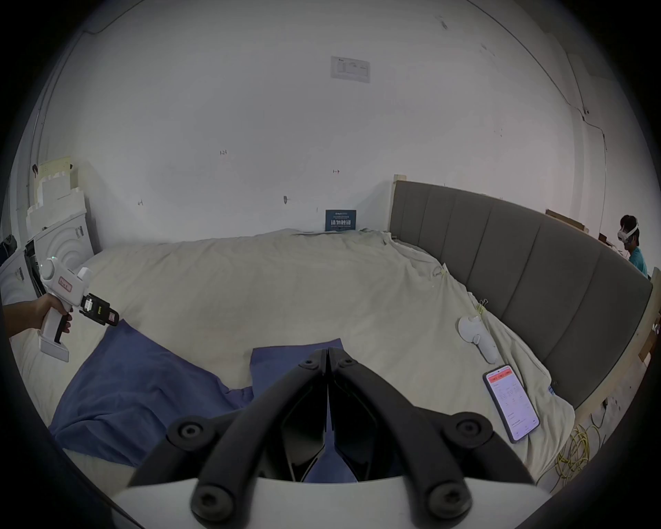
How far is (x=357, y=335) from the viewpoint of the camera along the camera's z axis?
0.377 metres

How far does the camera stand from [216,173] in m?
0.866

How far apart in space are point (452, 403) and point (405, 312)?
23.9cm

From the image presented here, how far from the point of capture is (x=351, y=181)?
40.03 inches

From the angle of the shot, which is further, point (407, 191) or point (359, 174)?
point (359, 174)

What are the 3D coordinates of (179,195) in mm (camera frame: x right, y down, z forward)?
(-879, -401, 865)

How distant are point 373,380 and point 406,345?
0.331 meters

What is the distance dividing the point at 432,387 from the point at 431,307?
221mm

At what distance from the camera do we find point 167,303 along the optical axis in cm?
41.4

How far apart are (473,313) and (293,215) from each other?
3.106ft

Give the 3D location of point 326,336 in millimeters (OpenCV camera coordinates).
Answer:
(-8, 144, 377)

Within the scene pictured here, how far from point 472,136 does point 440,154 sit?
371 millimetres

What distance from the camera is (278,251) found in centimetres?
76.1

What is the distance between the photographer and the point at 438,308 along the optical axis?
43.9cm

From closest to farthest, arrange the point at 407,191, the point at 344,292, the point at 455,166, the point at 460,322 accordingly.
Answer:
the point at 460,322 → the point at 344,292 → the point at 407,191 → the point at 455,166

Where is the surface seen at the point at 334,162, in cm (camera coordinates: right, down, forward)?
(1.7, -55.1, 95.7)

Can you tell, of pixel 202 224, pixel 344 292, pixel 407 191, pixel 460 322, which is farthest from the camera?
pixel 202 224

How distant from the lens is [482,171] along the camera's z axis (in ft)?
3.545

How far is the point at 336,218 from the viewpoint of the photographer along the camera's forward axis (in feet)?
3.597

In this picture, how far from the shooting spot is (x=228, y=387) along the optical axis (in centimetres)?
25.7

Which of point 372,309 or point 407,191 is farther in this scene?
point 407,191

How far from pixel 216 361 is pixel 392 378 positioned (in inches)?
12.63

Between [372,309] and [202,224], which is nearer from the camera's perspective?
[372,309]
